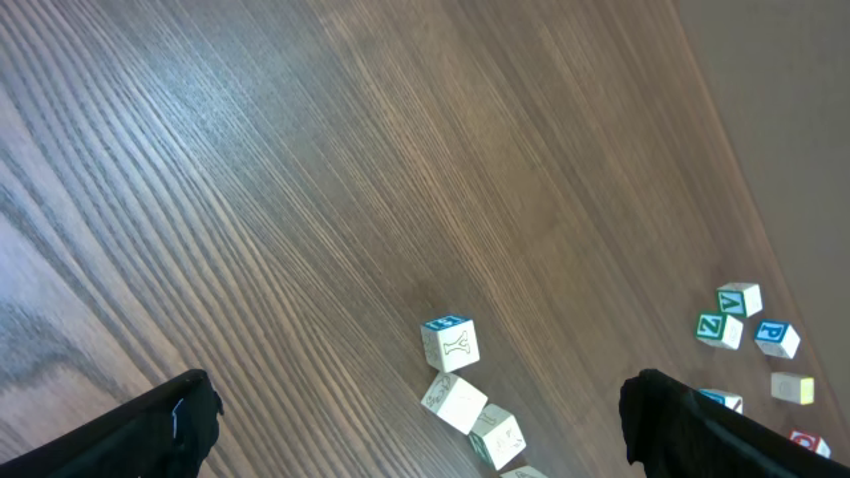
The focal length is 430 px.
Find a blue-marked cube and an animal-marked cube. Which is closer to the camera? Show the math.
Blue-marked cube: at (777, 339), depth ~ 49.2 cm
Animal-marked cube: at (449, 340), depth ~ 29.8 cm
Compare the depths: 29.8 < 49.2
Closer: animal-marked cube
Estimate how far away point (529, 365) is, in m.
0.364
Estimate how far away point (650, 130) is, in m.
0.442
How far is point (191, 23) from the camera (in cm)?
26.2
